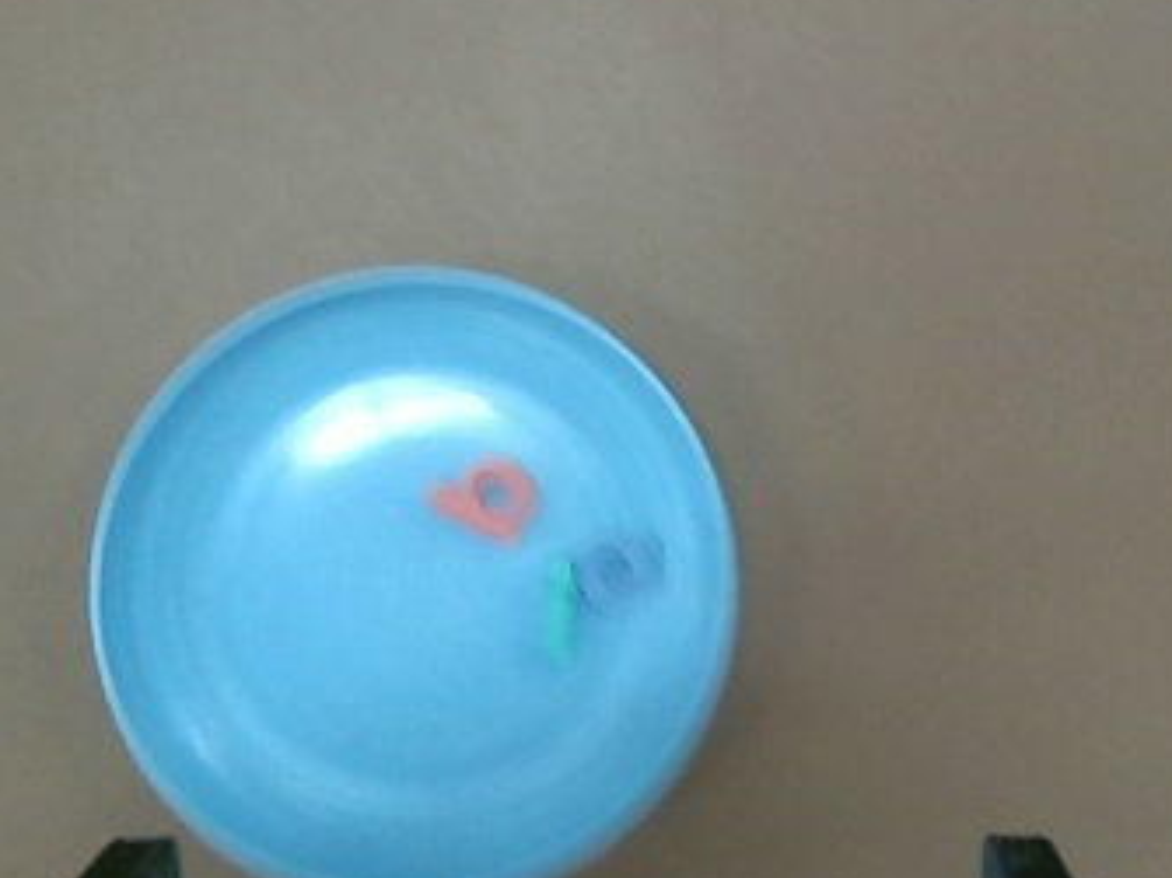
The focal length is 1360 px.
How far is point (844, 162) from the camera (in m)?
0.47
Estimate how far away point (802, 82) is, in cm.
46.8
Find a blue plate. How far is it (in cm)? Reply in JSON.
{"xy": [418, 568], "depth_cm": 44.3}
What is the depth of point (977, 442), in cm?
47.2
